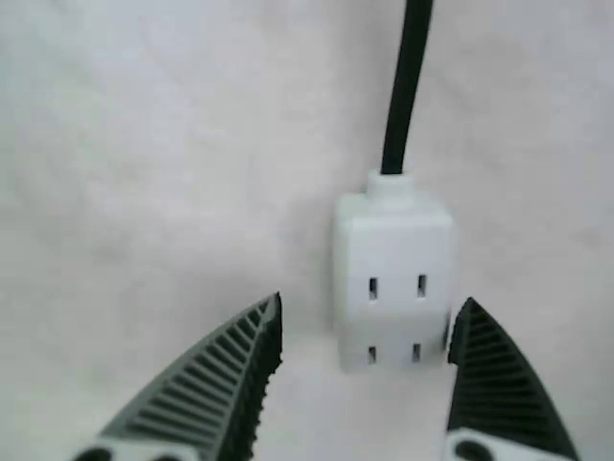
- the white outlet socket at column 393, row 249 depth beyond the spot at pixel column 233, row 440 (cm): 2.6
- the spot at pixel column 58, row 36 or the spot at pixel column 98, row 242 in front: spot at pixel column 58, row 36
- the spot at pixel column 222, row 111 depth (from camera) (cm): 11.1
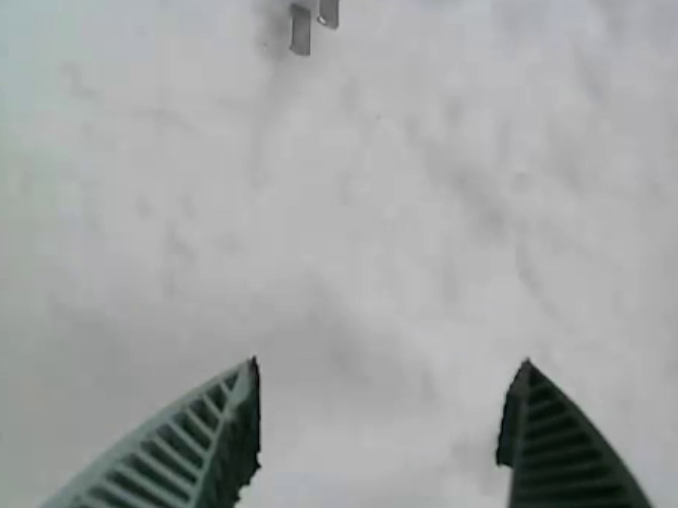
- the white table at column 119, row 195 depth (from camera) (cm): 18.7
